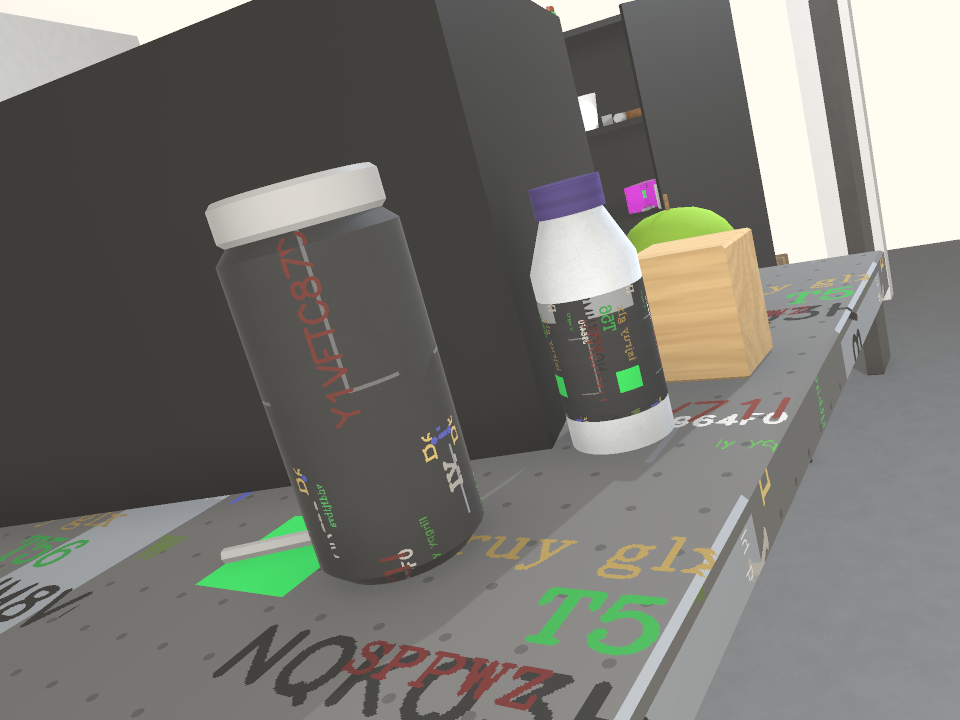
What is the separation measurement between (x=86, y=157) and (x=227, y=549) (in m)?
0.203

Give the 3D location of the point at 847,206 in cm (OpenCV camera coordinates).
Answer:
(122.9, -51.3, 258.9)

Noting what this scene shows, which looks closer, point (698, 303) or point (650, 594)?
point (650, 594)

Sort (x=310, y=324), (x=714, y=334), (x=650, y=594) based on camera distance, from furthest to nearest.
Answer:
(x=714, y=334) > (x=310, y=324) > (x=650, y=594)

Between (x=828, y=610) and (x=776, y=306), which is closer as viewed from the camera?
(x=776, y=306)

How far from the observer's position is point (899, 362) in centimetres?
277.7

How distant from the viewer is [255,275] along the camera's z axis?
24.1cm

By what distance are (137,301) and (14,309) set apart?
8.0 centimetres

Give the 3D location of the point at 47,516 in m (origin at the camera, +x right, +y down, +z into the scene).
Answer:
(-0.255, 0.092, 0.456)

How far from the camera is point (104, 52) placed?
4852 millimetres

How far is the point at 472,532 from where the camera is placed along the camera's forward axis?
0.276m

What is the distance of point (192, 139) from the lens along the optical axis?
0.356 meters

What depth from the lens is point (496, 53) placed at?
1.259 feet

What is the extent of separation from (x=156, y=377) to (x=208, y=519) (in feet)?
0.262

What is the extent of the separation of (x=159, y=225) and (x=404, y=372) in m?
0.190

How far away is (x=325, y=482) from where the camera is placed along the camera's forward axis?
25.7 cm

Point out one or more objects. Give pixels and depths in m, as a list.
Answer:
- block (707, 306): 0.369 m
- jar (348, 372): 0.246 m

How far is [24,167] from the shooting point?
38.6 cm
